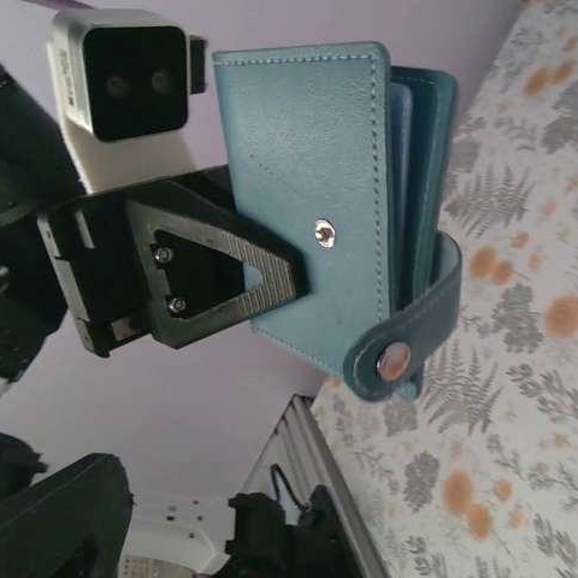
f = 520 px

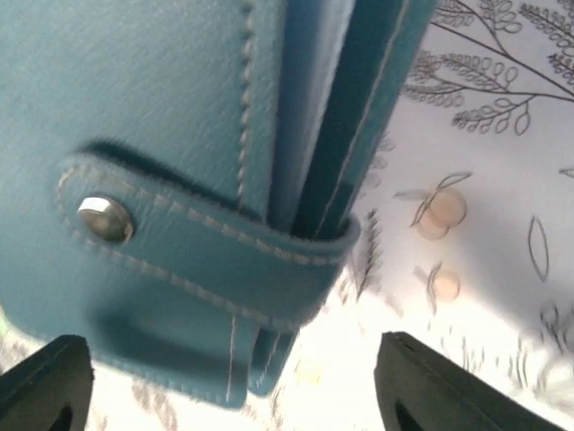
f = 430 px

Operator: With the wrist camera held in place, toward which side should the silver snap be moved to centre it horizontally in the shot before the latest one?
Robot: Left.
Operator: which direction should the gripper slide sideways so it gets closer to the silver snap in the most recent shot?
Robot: Left.
